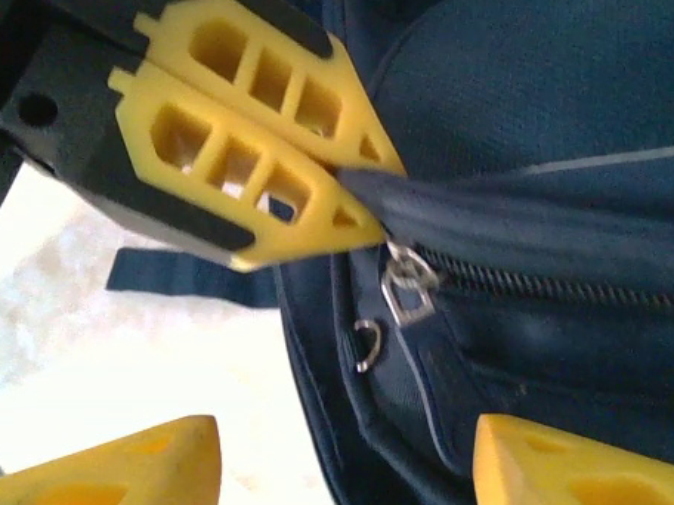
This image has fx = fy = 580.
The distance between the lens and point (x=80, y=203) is 36.7 centimetres.
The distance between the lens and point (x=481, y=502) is 9.3 centimetres.
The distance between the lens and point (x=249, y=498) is 25.0 centimetres.
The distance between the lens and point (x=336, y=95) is 12.3 centimetres.
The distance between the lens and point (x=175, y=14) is 10.5 centimetres.
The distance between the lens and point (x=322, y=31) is 12.1 centimetres.
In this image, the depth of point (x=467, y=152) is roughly 14.9 centimetres.
